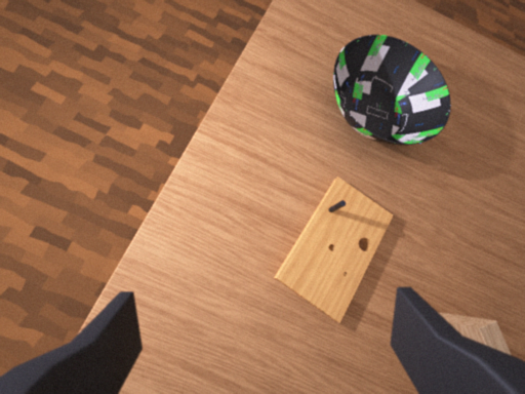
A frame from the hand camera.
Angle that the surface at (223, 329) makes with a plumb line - 90°
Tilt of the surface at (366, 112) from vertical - 90°
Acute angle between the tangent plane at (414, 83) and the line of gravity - 35°
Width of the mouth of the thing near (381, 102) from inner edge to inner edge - 20.9 centimetres
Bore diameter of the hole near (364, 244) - 2.2 centimetres
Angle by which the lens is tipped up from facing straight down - 19°
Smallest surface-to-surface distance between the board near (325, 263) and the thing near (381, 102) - 7.9 centimetres
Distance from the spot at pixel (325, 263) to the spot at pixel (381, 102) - 33.3 centimetres
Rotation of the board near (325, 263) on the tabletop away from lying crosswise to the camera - 56°
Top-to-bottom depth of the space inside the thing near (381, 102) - 6.6 centimetres
